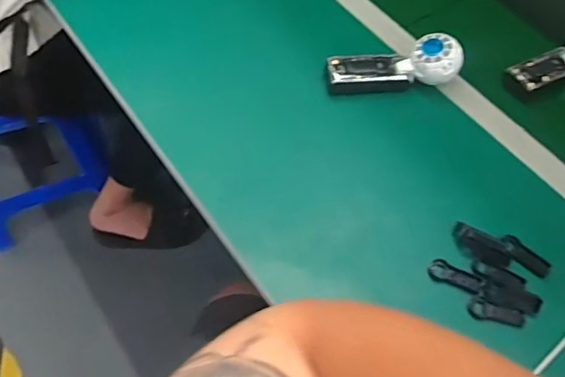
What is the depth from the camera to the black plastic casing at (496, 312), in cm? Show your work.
Edge pixels: (467, 304), (524, 324)
Real span across the view ≈ 6.1 cm
Apparent span = √((524 − 467)² + (324 − 304)²) = 60 px
Focal length ≈ 520 px
Depth = focal length × real span ÷ apparent span = 520 × 6.1 ÷ 60 = 52.9 cm
